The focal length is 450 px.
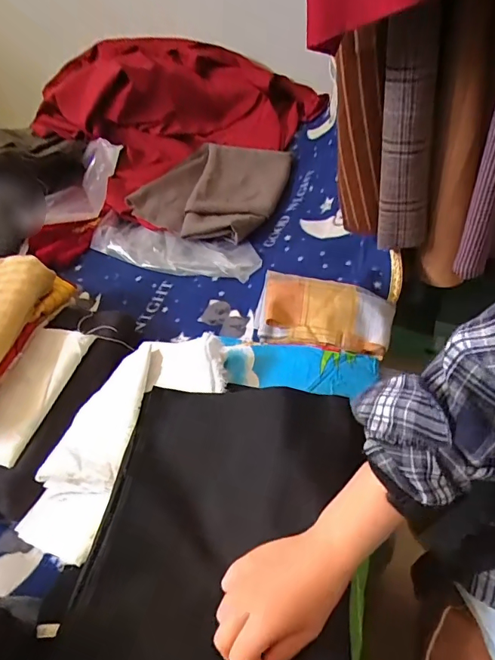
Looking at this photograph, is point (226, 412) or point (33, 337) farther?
point (33, 337)

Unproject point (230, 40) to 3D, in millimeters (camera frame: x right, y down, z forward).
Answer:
(-38, -647, 1017)

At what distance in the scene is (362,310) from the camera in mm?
615

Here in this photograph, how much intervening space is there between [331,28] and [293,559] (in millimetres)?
480

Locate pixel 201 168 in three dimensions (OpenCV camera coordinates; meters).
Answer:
(-0.096, -0.335, 0.944)

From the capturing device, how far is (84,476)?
1.564 ft

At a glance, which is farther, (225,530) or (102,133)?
(102,133)

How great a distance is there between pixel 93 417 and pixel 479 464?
41.1 centimetres

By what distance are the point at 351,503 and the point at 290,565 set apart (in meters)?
0.071

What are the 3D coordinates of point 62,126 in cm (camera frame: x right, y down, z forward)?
(-38.9, -42.8, 95.6)

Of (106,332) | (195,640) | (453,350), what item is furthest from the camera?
(106,332)

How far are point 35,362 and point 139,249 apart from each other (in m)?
0.298

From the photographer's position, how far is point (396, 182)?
58.8 cm

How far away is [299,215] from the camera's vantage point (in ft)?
2.778

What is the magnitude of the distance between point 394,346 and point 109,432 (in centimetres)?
83.5

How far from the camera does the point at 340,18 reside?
40.5 centimetres

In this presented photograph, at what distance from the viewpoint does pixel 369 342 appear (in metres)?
0.600

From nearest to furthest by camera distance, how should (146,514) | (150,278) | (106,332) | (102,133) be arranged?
(146,514), (106,332), (150,278), (102,133)

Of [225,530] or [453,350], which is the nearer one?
[453,350]

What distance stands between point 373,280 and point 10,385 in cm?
52.7

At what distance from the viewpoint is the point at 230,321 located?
0.697 m

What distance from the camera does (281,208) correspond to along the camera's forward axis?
885 mm

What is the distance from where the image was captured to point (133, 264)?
79.0 centimetres
